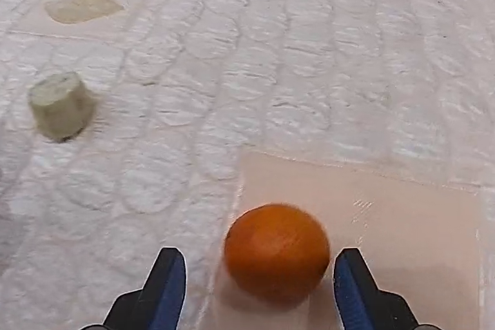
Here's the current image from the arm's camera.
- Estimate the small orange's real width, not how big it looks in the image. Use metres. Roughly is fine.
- Approximately 0.03 m.
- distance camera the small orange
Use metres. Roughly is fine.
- Approximately 0.11 m.
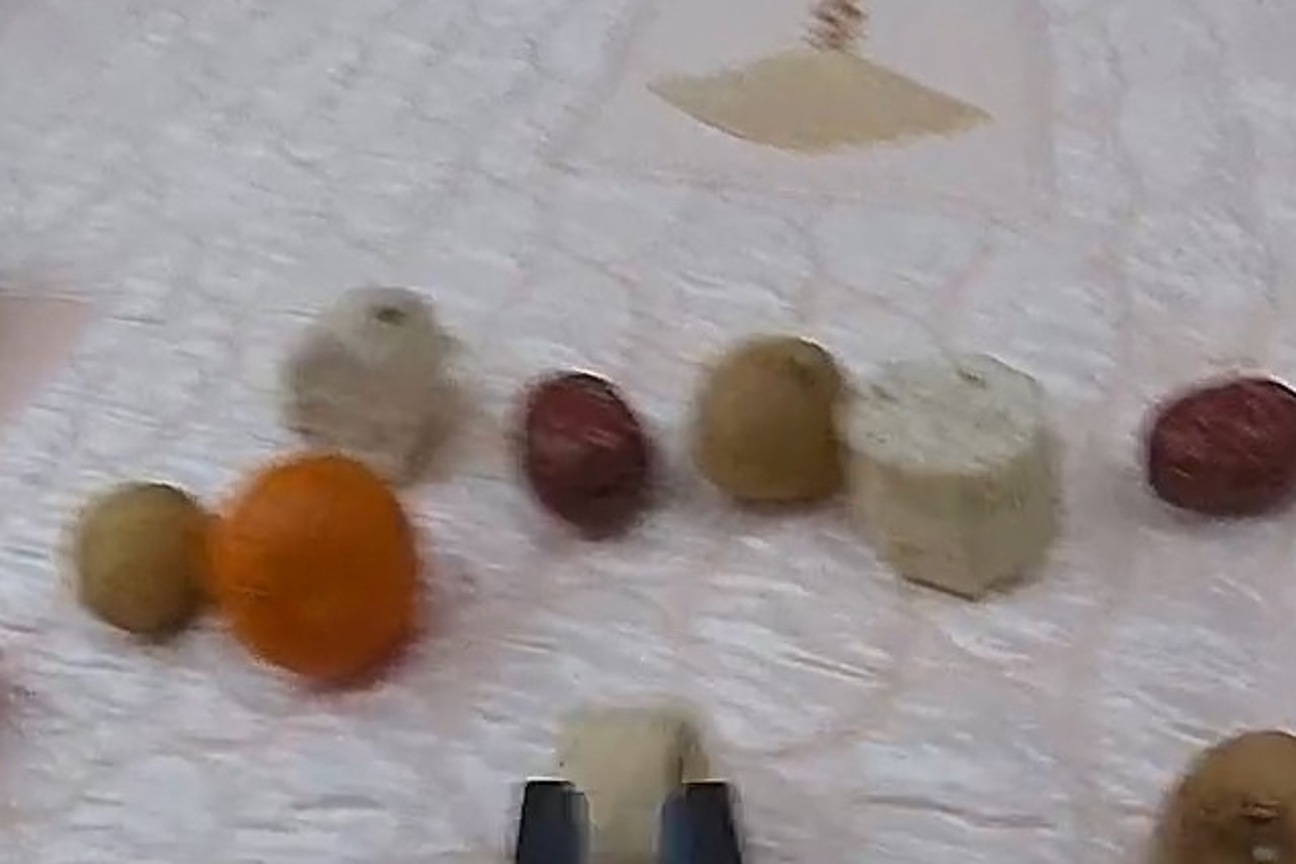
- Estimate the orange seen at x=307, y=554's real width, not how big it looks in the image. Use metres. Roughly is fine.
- Approximately 0.03 m.
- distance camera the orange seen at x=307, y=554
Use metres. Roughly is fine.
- Approximately 0.17 m.
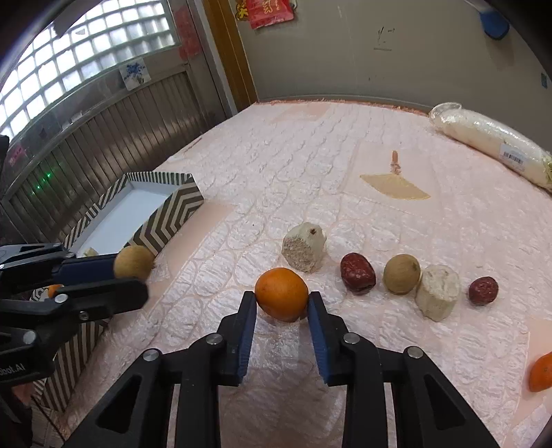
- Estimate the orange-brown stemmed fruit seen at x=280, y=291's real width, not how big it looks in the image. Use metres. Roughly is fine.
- Approximately 0.03 m.
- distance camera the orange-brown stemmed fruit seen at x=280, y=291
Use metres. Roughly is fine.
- Approximately 0.11 m.
